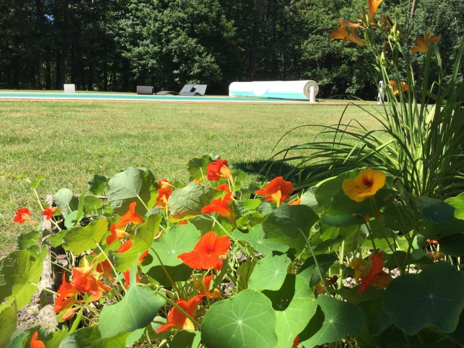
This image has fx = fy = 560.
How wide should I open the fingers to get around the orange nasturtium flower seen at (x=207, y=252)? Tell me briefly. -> Around 2.4 inches across.
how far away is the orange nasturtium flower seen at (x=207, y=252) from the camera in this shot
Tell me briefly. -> I'd say 27.7 inches.
